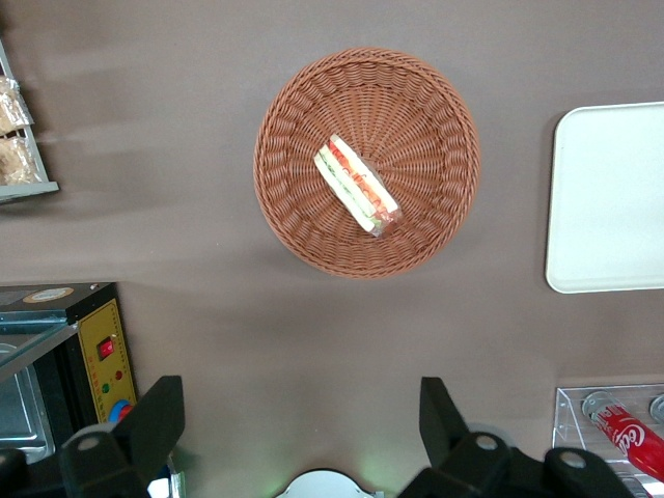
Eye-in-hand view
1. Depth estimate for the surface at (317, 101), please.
540 mm
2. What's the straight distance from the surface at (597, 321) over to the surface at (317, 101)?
537 mm
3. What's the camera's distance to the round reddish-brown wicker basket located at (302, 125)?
550 mm
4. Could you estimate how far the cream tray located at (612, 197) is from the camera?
573 mm
